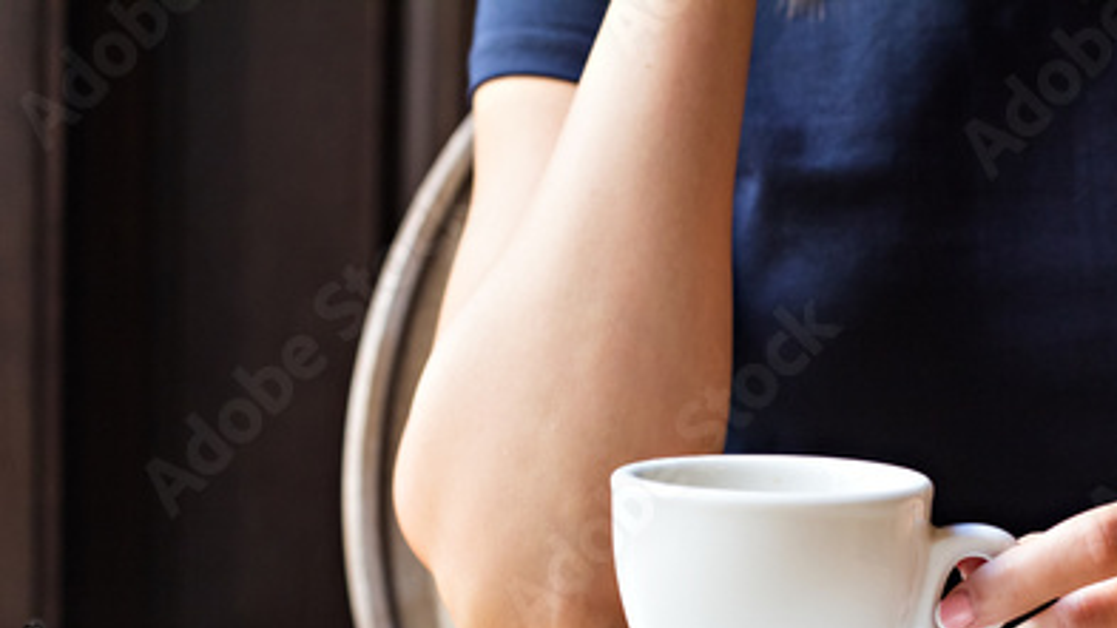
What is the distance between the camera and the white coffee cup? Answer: 23.4 inches
